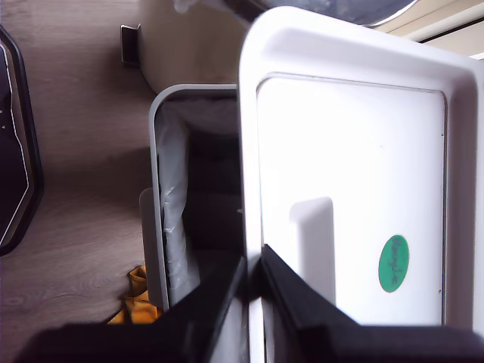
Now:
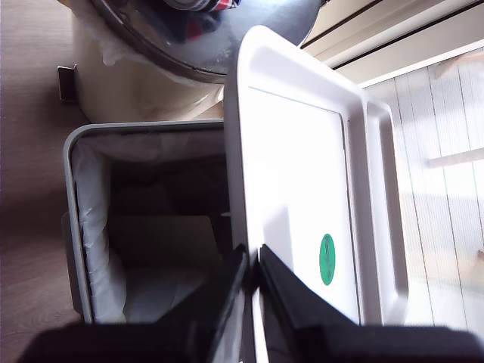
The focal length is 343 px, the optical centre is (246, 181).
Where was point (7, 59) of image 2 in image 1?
[72, 15]
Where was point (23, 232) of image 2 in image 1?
[79, 196]
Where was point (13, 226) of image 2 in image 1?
[70, 189]
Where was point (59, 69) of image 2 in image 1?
[122, 28]
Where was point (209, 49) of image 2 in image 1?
out of view
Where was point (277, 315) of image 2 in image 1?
on the gripper
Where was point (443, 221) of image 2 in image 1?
out of view
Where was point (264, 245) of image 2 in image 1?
moved
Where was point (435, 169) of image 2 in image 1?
out of view
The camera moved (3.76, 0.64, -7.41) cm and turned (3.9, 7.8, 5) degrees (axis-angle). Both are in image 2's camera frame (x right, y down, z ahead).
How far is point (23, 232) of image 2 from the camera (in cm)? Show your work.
Same point in image 1: (79, 196)
Lens distortion: small
Corrected for the turn = (79, 196) rotated by (-3.9, -7.8, -5) degrees = (19, 240)
Disparity in y = 240 - 232 = 8 px, too small to triangulate
Depth by eye ≈ 83.7 cm
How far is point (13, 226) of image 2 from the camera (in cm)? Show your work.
Same point in image 1: (70, 189)
Lens distortion: small
Corrected for the turn = (70, 189) rotated by (-3.9, -7.8, -5) degrees = (8, 233)
Disparity in y = 233 - 226 = 7 px, too small to triangulate
Depth by eye ≈ 82.8 cm
